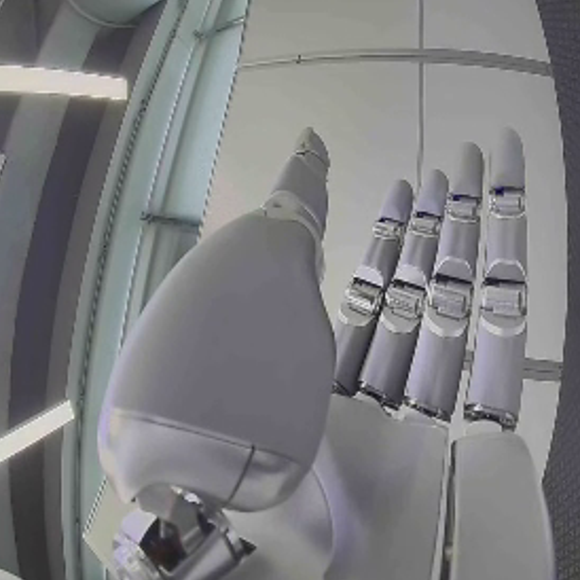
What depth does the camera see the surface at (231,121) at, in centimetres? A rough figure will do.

122 centimetres

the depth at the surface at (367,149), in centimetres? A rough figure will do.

96 centimetres

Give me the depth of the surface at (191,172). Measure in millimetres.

1790 millimetres

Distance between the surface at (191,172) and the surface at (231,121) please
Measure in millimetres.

688 millimetres

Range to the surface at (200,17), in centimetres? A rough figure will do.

182 centimetres

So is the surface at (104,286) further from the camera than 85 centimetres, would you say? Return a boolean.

true

